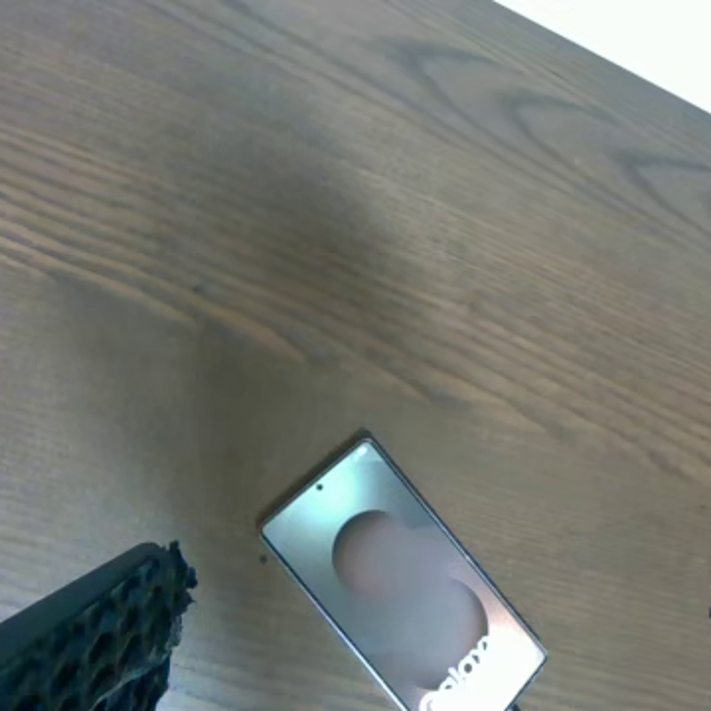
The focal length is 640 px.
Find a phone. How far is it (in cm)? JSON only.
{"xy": [397, 585], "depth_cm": 34.9}
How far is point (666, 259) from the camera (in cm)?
51.0
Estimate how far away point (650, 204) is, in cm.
52.3
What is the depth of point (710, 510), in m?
0.45
